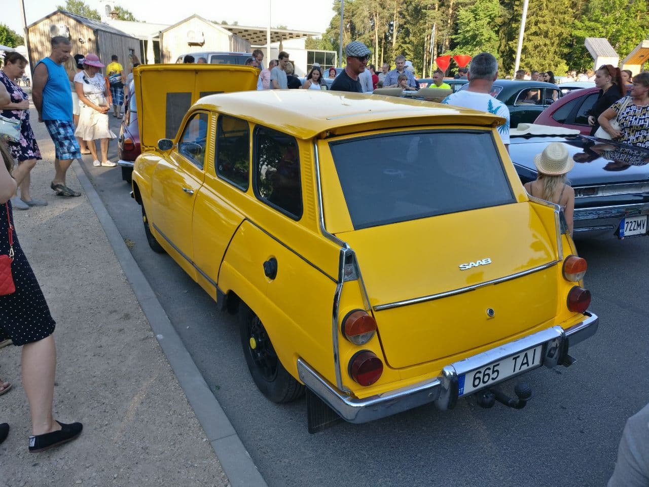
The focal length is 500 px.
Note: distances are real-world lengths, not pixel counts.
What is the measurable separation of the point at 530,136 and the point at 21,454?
19.0ft

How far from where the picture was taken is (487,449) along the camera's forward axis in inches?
111

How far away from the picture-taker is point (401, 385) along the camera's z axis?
2.42m

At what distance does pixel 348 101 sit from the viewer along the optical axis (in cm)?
341

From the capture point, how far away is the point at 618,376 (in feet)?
11.4

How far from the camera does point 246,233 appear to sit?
3088mm

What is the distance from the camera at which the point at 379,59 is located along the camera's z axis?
3113 inches

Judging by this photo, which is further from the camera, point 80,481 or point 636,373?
point 636,373

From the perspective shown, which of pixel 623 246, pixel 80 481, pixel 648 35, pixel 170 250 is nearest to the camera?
pixel 80 481

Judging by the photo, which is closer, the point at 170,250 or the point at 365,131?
the point at 365,131

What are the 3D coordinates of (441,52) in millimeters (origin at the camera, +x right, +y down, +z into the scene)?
(14946, -24413, 64312)

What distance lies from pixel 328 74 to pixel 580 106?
14.6m

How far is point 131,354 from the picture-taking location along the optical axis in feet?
11.8

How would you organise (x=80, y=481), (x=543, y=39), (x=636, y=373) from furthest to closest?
1. (x=543, y=39)
2. (x=636, y=373)
3. (x=80, y=481)

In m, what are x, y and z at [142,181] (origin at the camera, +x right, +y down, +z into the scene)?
(-1.86, -0.63, 5.14)

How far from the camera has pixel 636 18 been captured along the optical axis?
4100 cm

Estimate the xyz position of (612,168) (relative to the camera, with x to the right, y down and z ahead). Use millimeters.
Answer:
(2863, -749, 5004)

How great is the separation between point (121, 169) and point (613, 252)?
7558mm

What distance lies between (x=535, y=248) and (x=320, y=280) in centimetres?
133

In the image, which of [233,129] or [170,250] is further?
[170,250]

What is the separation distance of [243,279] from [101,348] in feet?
4.57

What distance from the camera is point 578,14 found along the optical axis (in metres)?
48.8

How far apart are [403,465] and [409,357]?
27.3 inches
